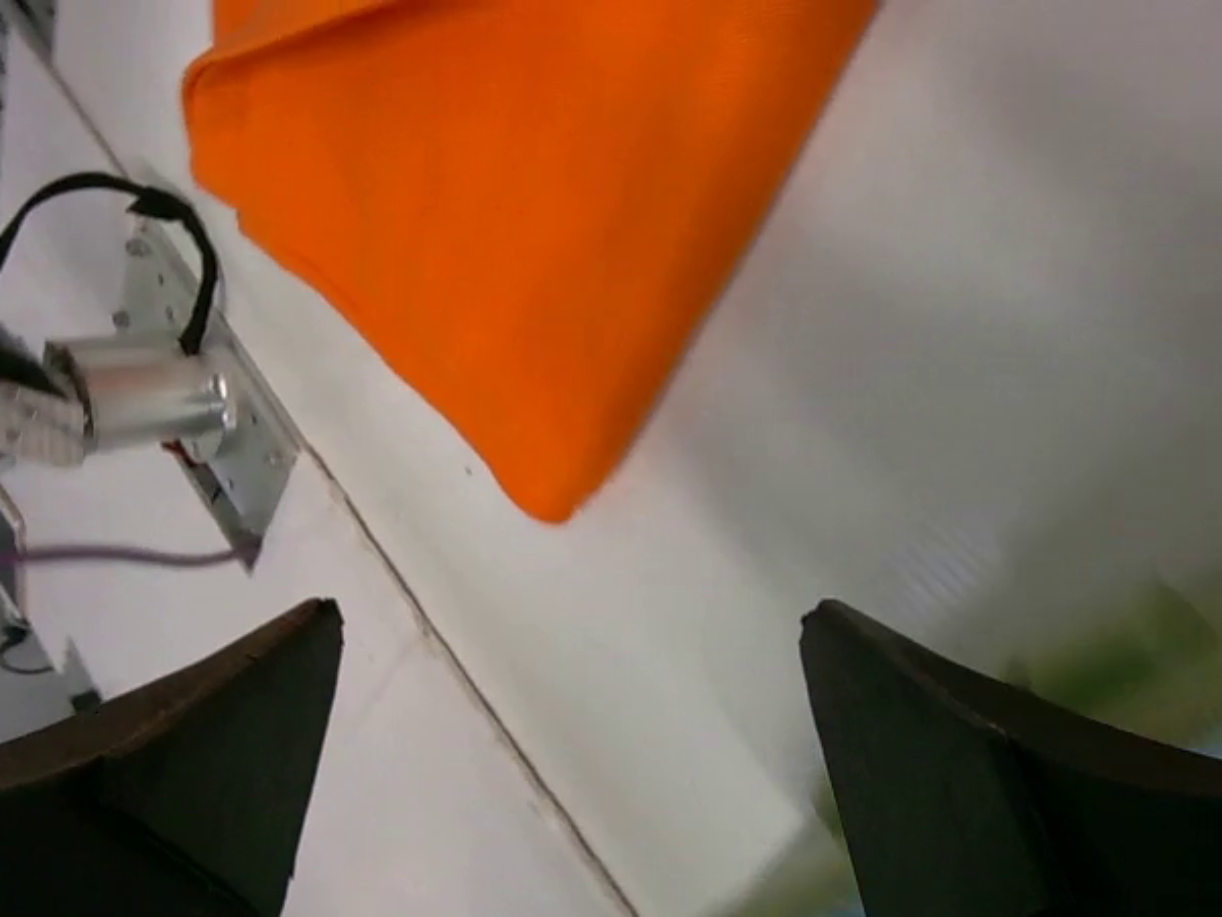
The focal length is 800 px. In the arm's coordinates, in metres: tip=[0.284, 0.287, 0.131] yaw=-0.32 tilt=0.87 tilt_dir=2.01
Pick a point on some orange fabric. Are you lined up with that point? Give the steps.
Orange fabric: pixel (523, 188)
Going straight down, the gripper lands at: (852, 476)
Offset right in the image ≈ -0.111 m
Offset up in the image ≈ 0.092 m
Image right, in the arm's axes = (cos(yaw), sin(yaw)) = (cos(-0.32), sin(-0.32)) = (0.949, -0.315)
Image up, in the arm's axes = (-sin(yaw), cos(yaw)) = (0.315, 0.949)
Move = offset right * image right + offset up * image up = -0.111 * (0.949, -0.315) + 0.092 * (0.315, 0.949) = (-0.076, 0.122) m
Goal = tip + move = (0.284, 0.287) + (-0.076, 0.122) = (0.208, 0.409) m
Distance to move = sqrt((-0.076)^2 + 0.122^2) = 0.144 m
Lined up (within 0.02 m)? 0.144 >= 0.02, so no
